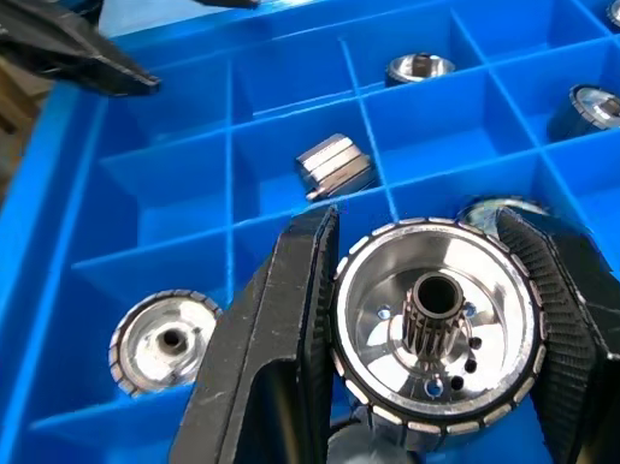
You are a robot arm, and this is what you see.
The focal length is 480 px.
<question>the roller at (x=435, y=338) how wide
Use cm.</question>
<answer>~3.4 centimeters</answer>
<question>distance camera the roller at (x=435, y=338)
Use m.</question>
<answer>~0.072 meters</answer>
